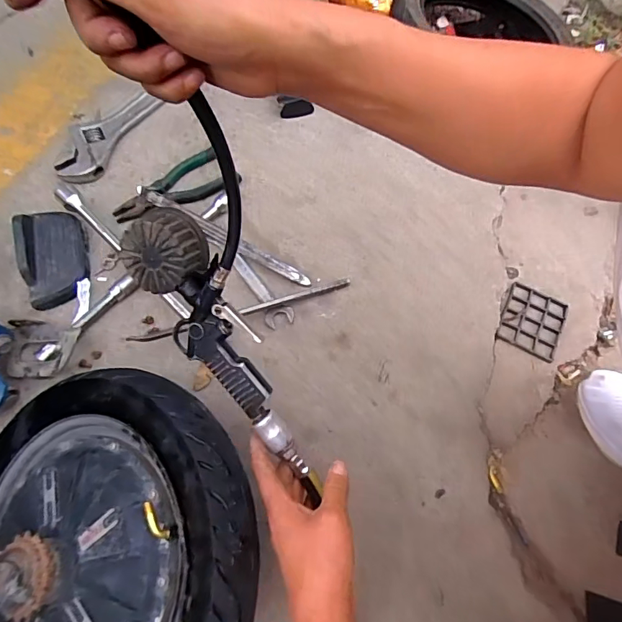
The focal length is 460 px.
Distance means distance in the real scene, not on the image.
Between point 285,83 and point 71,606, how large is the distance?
17.36 inches

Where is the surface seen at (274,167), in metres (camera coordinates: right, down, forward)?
(-0.057, -0.223, 0.722)

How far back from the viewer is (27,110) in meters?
0.760

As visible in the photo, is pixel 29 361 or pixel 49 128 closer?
pixel 29 361

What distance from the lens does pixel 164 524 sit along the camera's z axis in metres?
0.394

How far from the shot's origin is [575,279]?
0.702 metres

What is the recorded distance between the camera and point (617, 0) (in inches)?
37.90

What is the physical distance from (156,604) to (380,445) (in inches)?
11.80

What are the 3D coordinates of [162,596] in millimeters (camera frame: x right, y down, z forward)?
(-122, 234, 379)

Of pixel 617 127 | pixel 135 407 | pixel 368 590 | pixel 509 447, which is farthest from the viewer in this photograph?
pixel 509 447

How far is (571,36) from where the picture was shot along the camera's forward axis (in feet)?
3.106

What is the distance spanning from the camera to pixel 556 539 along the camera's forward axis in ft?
1.789

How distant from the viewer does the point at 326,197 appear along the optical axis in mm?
711

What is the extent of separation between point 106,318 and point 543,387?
60.3 cm

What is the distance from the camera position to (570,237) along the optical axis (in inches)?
28.96

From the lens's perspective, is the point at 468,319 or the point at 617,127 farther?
the point at 468,319

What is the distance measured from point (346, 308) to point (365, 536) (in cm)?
28.9

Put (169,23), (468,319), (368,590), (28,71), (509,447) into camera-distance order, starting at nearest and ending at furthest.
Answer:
(169,23) → (368,590) → (509,447) → (468,319) → (28,71)

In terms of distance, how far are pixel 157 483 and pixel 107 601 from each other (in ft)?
0.315

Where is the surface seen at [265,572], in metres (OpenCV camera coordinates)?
(-0.050, 0.291, 0.515)

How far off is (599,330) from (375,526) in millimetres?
422

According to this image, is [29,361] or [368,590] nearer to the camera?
[368,590]

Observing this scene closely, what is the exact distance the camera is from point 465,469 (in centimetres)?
56.6
